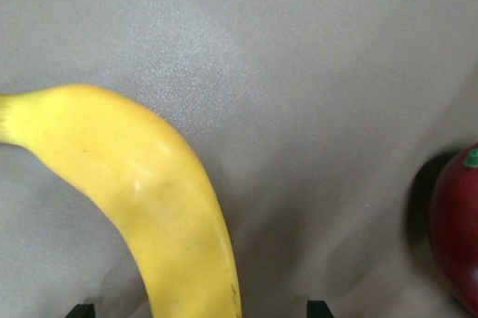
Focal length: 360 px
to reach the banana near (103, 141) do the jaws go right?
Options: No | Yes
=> No
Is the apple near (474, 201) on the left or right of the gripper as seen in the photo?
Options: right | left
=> right
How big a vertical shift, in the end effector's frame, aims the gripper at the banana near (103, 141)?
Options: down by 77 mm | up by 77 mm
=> up by 77 mm
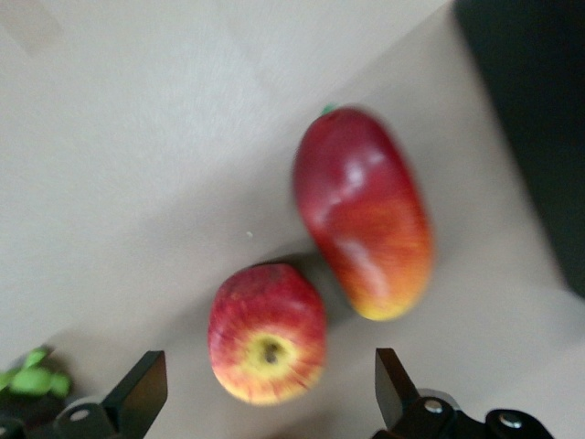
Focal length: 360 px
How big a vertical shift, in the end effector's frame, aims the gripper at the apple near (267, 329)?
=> Up by 10 mm.
